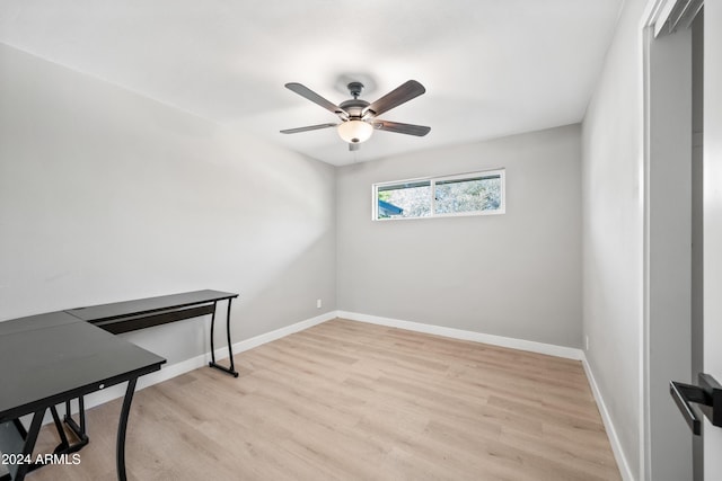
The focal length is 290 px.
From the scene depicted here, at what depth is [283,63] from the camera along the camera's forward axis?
207 centimetres

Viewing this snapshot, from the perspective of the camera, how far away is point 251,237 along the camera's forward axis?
11.3ft

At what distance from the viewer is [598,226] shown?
2.23 metres

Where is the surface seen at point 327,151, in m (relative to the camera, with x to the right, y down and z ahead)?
(-0.46, -1.24, 4.04)

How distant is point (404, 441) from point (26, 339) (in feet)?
7.07

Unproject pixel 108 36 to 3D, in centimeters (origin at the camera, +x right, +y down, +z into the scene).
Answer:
(-157, -127, 181)

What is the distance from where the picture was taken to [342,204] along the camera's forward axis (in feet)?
15.6

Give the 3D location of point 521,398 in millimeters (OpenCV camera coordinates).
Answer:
(1288, 1265, 2332)

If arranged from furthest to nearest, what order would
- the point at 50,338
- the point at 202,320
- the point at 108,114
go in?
the point at 202,320
the point at 108,114
the point at 50,338

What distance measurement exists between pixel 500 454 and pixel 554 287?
211 centimetres

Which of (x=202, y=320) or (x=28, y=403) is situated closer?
(x=28, y=403)

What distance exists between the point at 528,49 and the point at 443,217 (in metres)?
2.19

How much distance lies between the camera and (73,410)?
212cm

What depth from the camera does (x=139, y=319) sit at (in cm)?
224

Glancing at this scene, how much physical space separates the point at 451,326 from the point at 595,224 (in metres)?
2.03

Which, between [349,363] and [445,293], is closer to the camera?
[349,363]

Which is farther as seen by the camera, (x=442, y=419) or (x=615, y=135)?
(x=442, y=419)

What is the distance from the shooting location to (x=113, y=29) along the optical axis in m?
1.75

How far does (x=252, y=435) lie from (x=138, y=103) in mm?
2804

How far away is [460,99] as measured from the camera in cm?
260

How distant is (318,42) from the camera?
1850 millimetres

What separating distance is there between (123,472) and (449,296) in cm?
336

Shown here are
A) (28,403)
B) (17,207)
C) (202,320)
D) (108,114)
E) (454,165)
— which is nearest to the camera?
(28,403)
